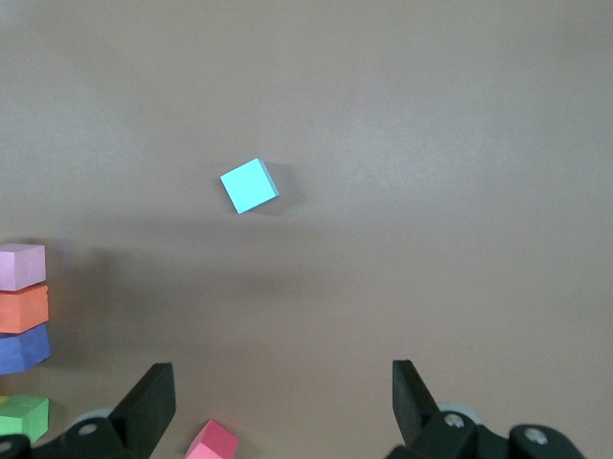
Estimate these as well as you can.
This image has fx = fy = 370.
What's the grasp width for the blue block at 250,185?
A) 8.0 in
B) 2.5 in
C) 1.4 in
D) 4.5 in
B
Need depth of the purple block at 22,260 from the camera.
A) 22.2 in
B) 43.3 in
A
Please report the distance between the lens and the blue block at 250,185.
A) 83.3 in
B) 20.4 in
C) 41.2 in
B
Find the distance between the blue block at 250,185 and the purple block at 22,260.
A) 22.7 in
B) 14.9 in
B
